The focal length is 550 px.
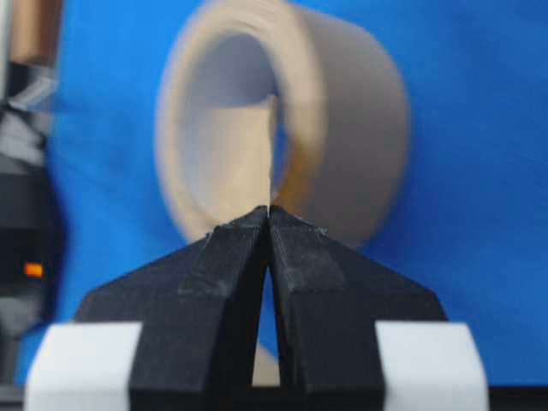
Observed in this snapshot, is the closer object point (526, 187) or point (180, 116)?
point (526, 187)

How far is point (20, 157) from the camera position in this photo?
46.9 centimetres

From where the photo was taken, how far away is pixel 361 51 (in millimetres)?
194

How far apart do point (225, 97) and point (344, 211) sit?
8.4 centimetres

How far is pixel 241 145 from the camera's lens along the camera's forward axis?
23.1 cm

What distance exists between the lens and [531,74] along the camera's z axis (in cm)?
17.0

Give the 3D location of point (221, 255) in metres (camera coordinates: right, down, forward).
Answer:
(-0.008, 0.010, 0.098)

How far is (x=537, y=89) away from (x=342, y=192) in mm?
68

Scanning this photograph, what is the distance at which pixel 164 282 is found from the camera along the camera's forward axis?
0.083 metres

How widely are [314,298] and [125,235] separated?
298 mm

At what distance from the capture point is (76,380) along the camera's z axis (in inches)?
2.40

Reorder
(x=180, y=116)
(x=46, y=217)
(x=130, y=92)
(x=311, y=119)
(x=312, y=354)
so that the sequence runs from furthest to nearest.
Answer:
(x=46, y=217)
(x=130, y=92)
(x=180, y=116)
(x=311, y=119)
(x=312, y=354)

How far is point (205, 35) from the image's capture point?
8.50 inches

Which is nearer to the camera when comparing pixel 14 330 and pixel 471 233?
pixel 471 233

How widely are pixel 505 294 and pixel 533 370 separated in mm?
24

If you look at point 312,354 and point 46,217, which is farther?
point 46,217

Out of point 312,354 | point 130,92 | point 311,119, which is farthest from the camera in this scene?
point 130,92

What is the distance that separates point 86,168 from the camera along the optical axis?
1.320 ft

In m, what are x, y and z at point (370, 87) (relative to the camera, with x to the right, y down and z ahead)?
(0.036, -0.039, 0.188)

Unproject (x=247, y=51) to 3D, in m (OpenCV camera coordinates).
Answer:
(-0.007, -0.061, 0.221)

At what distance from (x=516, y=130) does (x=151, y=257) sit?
0.226 metres

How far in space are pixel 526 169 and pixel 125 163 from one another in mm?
256

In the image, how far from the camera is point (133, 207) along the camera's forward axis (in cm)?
34.9
